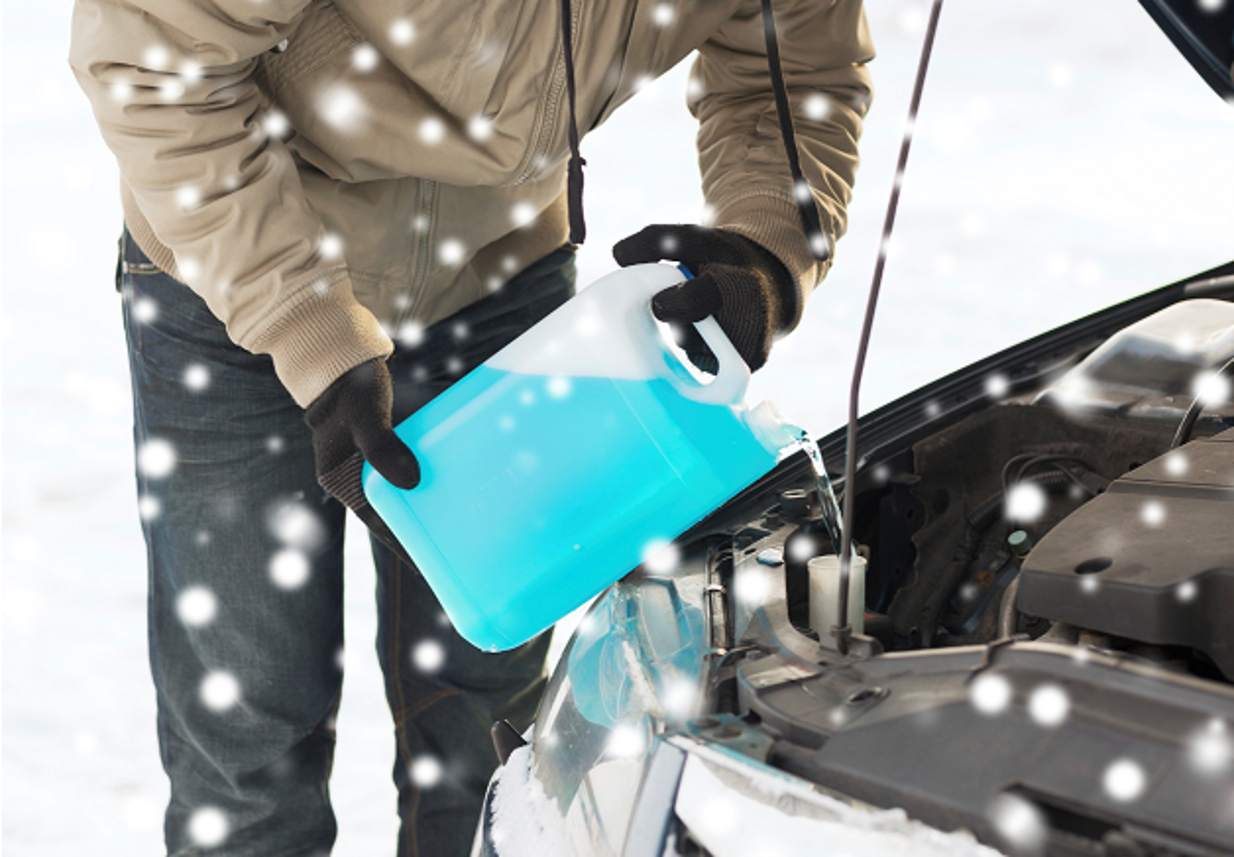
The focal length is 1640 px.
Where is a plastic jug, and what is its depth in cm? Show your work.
Pixel: (572, 462)
Edges: (423, 572), (729, 344)
Apparent size = √((729 − 423)² + (572 − 344)²) = 382 px
True size ≈ 29.3 cm
Distance from the camera = focal length × true size / apparent size = 1640 × 29.3 / 382 = 125.8 cm
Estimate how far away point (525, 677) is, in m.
1.684
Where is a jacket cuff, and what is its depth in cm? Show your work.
Pixel: (319, 337)
Edges: (276, 364), (366, 309)
Apparent size = √((366 − 276)² + (364 − 309)²) = 105 px
True size ≈ 8.5 cm
Distance from the camera = focal length × true size / apparent size = 1640 × 8.5 / 105 = 132.8 cm
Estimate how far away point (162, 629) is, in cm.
153.7
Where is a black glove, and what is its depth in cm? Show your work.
Pixel: (360, 443)
Edges: (348, 370), (403, 561)
Apparent size = √((403 − 348)² + (561 − 370)²) = 199 px
True size ≈ 15.8 cm
Distance from the camera = focal length × true size / apparent size = 1640 × 15.8 / 199 = 130.2 cm
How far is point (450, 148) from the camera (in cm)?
137.0
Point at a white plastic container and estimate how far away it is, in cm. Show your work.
Pixel: (832, 594)
Edges: (830, 631), (834, 555)
Apparent size = √((834 − 830)² + (631 − 555)²) = 76 px
True size ≈ 5.7 cm
Distance from the camera = focal length × true size / apparent size = 1640 × 5.7 / 76 = 123.0 cm
